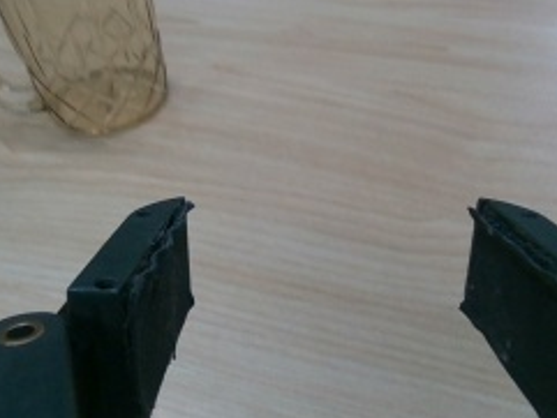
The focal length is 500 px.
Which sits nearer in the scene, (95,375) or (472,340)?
(95,375)

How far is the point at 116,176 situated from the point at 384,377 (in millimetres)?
160

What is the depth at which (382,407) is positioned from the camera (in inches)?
6.64

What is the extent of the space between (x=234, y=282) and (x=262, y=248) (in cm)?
2.0

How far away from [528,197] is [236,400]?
15.8 centimetres

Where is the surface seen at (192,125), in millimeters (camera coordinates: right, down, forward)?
(-47, -46, 278)

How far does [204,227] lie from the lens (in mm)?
227

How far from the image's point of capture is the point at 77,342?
0.227ft

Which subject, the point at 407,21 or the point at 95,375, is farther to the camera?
the point at 407,21

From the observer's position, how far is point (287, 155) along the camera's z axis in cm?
25.7

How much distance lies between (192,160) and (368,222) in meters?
0.096

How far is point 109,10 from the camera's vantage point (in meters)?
0.239

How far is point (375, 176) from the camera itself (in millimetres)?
244

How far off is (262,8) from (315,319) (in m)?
0.265

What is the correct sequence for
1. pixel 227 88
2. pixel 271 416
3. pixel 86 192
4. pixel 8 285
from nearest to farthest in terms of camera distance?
pixel 271 416 → pixel 8 285 → pixel 86 192 → pixel 227 88

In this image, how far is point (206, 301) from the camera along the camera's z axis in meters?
0.201

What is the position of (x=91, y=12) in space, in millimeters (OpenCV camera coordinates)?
(-88, -93, 235)

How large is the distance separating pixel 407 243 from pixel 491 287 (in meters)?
0.123

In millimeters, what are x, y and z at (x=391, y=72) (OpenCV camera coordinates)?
(69, -83, 304)

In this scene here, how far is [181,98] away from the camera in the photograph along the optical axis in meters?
0.298

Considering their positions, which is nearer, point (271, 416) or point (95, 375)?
point (95, 375)

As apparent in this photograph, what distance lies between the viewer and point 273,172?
25.0cm

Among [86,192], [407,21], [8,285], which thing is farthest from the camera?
[407,21]
